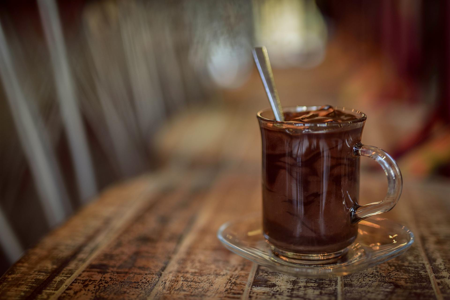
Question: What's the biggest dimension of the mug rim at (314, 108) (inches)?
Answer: Looks like 3.2 inches.

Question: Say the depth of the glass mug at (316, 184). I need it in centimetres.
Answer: 36.6 centimetres, roughly.

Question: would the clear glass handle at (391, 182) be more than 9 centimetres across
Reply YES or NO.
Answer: NO

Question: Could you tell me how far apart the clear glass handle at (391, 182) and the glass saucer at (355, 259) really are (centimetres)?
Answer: Just about 6.0 centimetres.

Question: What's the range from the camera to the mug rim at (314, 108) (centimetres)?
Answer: That's 41.6 centimetres.

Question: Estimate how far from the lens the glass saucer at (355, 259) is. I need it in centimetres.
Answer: Maybe 38.2 centimetres.

